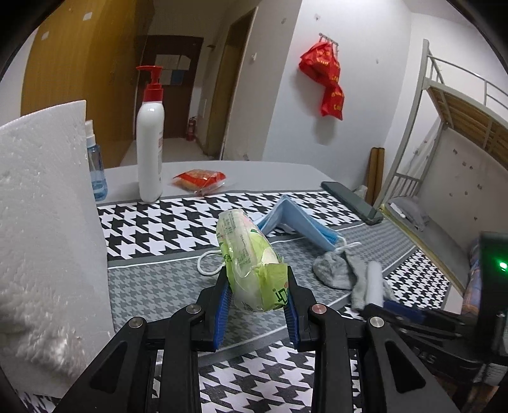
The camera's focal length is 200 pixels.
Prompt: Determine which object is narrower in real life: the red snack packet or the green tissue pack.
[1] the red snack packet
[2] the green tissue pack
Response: [2] the green tissue pack

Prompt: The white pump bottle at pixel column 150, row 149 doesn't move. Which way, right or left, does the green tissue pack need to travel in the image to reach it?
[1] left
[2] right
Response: [1] left

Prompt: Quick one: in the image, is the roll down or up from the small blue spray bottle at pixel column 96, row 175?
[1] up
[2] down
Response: [2] down

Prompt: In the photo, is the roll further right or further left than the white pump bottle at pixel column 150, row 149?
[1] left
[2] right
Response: [2] right

